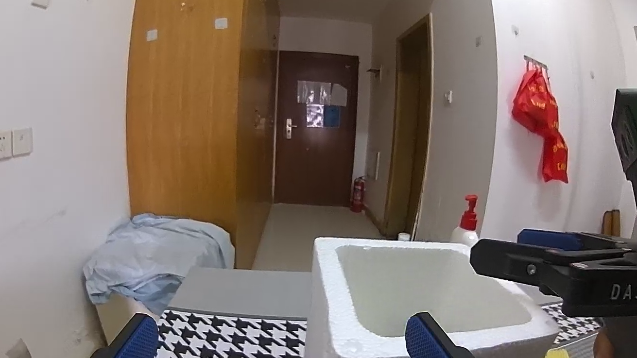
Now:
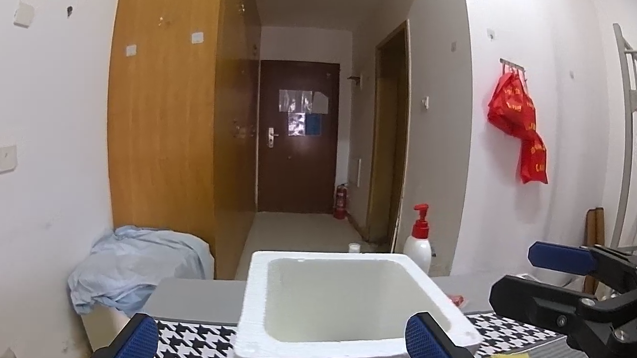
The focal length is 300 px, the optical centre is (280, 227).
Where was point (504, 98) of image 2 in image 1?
[528, 95]
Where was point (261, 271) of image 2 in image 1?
[330, 259]
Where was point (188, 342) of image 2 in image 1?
[227, 337]
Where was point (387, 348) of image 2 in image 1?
[486, 338]
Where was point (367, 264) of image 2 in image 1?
[432, 253]
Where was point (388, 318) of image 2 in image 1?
[450, 311]
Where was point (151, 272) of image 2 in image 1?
[171, 261]
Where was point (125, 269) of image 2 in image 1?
[143, 258]
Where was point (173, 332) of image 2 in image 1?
[209, 326]
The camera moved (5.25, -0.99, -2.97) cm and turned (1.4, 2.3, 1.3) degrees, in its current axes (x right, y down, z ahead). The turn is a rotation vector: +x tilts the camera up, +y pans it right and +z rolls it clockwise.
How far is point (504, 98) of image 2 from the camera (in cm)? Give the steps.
In image 1: (528, 95)
Lens distortion: too large to triangulate
Depth ≈ 108.3 cm
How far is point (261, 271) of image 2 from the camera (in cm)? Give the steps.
In image 1: (330, 259)
Lens distortion: small
With the camera's turn undone = (330, 259) rotated by (-1.4, -2.3, -1.3) degrees = (319, 265)
Parallax in x = 319 - 261 = 58 px
Pixels from centre = 319 - 280 = 39 px
Depth = (focal length × move right - pixels from centre × move ahead) / parallax = (300 × 5.25 - 39 × (-2.97)) / 58 = (1575 - (-115.83)) / 58 = 1690.83 / 58 = 29.2 cm
